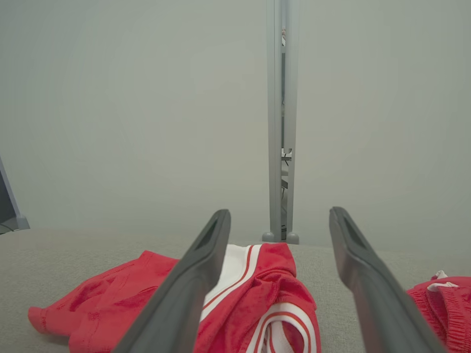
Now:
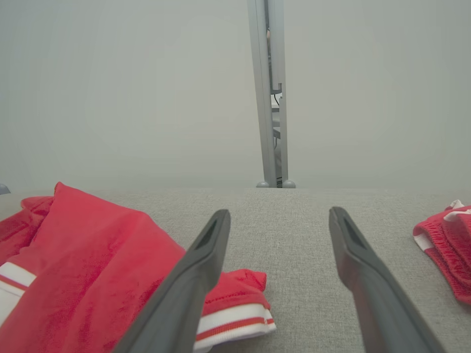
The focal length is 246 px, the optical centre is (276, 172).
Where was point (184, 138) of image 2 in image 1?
[198, 185]
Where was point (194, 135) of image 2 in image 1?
[208, 183]
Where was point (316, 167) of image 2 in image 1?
[319, 221]
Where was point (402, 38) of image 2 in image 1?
[398, 115]
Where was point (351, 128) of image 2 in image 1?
[351, 187]
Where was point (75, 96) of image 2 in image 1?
[105, 141]
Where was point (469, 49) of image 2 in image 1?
[457, 128]
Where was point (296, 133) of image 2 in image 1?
[302, 188]
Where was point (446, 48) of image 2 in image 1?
[436, 126]
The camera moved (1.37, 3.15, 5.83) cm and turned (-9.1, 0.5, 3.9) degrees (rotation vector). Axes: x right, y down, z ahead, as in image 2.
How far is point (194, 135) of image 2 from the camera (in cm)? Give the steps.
Same point in image 1: (208, 183)
Lens distortion: small
With the camera's turn undone = (208, 183) rotated by (9.1, -0.5, -3.9) degrees = (205, 149)
Disparity in y = 149 - 135 = 14 px
Pixels from centre = 149 - 172 = -23 px
Depth = (focal length * move down - pixels from centre * move ahead) / disparity = (246 * 3.15 - (-23) * 5.83) / 14 = (774.9 - (-134.09)) / 14 = 908.99 / 14 = 64.9 cm
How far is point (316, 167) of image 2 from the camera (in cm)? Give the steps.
Same point in image 1: (319, 221)
Lens distortion: small
With the camera's turn undone = (319, 221) rotated by (9.1, -0.5, -3.9) degrees = (318, 178)
Disparity in y = 178 - 167 = 11 px
Pixels from centre = 178 - 172 = 6 px
Depth = (focal length * move down - pixels from centre * move ahead) / disparity = (246 * 3.15 - 6 * 5.83) / 11 = (774.9 - 34.98) / 11 = 739.92 / 11 = 67.3 cm
